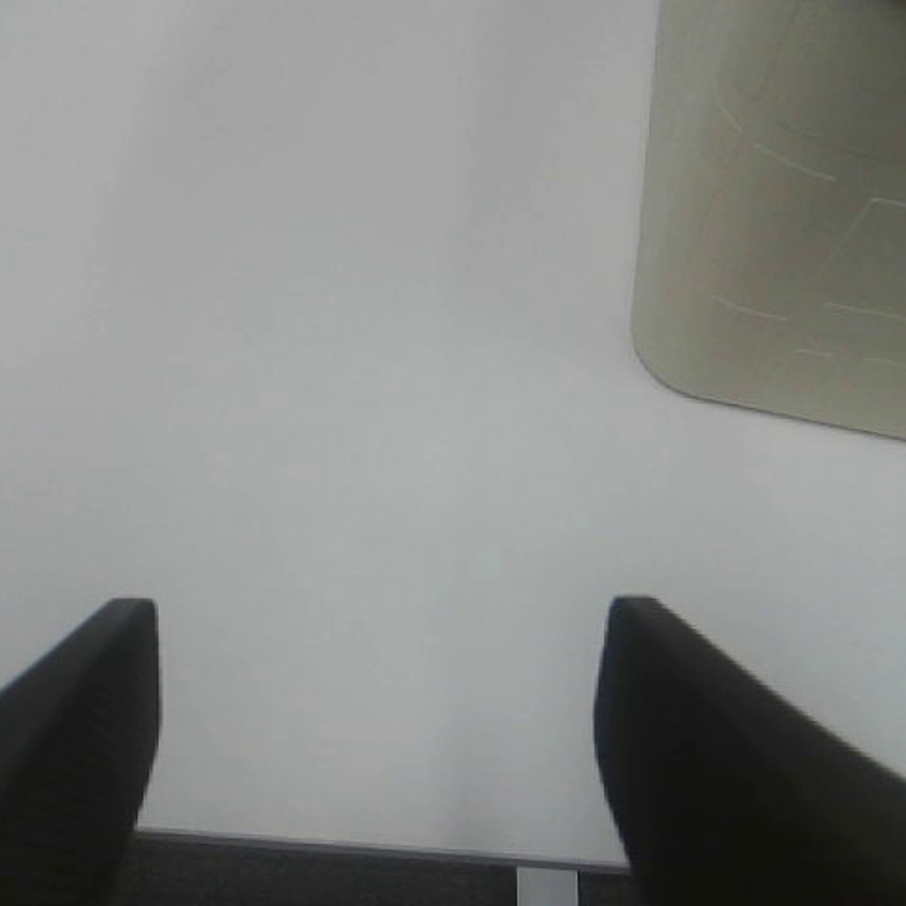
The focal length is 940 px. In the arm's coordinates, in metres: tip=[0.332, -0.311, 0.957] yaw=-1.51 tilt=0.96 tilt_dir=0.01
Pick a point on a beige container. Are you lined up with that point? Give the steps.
Beige container: at (808, 278)
Spot straight below the gripper: (318, 898)
Gap right in the picture ≈ 0.153 m
Gap up in the picture ≈ 0.169 m
Picture right, in the arm's axes = (cos(yaw), sin(yaw)) = (cos(-1.51), sin(-1.51)) = (0.061, -0.998)
Picture up, in the arm's axes = (-sin(yaw), cos(yaw)) = (0.998, 0.061)
Move = gap right * picture right + gap up * picture up = 0.153 * (0.061, -0.998) + 0.169 * (0.998, 0.061) = (0.178, -0.142) m
Goal = tip + move = (0.332, -0.311) + (0.178, -0.142) = (0.510, -0.453) m
Distance to move = sqrt(0.178^2 + (-0.142)^2) = 0.228 m
Lined up (within 0.02 m)? 0.228 >= 0.02, so no
